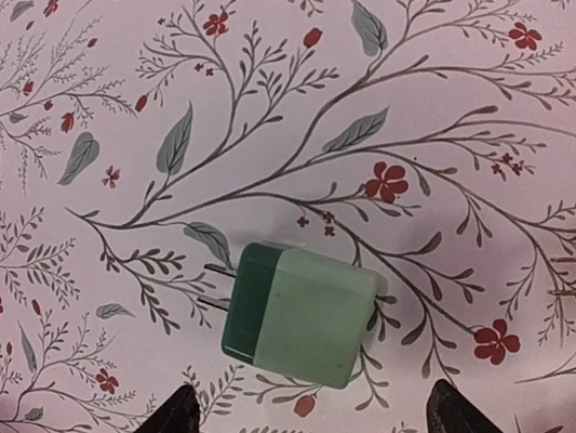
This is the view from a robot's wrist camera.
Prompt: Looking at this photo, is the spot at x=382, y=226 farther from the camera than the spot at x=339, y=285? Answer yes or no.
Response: Yes.

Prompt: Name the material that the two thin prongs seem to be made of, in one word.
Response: Metal

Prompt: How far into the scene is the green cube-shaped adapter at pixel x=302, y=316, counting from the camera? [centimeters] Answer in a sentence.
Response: Along the camera's viewing axis, the green cube-shaped adapter at pixel x=302, y=316 is 11.1 centimetres out.

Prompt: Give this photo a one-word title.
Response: Adapter

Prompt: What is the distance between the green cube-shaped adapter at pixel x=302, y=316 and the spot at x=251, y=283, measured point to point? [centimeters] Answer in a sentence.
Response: The distance separating the green cube-shaped adapter at pixel x=302, y=316 and the spot at x=251, y=283 is roughly 1.9 centimetres.

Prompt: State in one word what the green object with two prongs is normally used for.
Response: Charging

